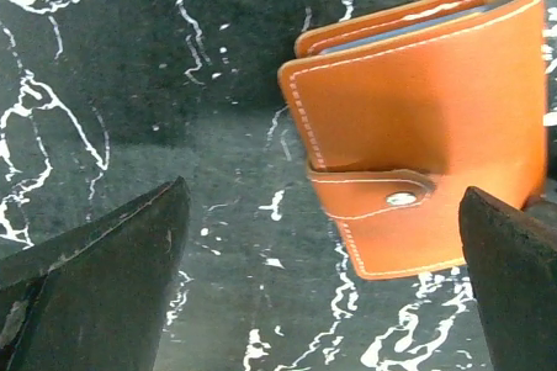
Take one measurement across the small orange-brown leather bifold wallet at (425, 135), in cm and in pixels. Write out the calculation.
Actual size ≈ 7.9 cm
Endpoints: (308, 169), (545, 102)
Size in the image = √((545 - 308)² + (169 - 102)²) = 246 px
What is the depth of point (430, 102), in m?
0.140
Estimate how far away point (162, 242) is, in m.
0.125
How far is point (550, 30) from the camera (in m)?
0.152
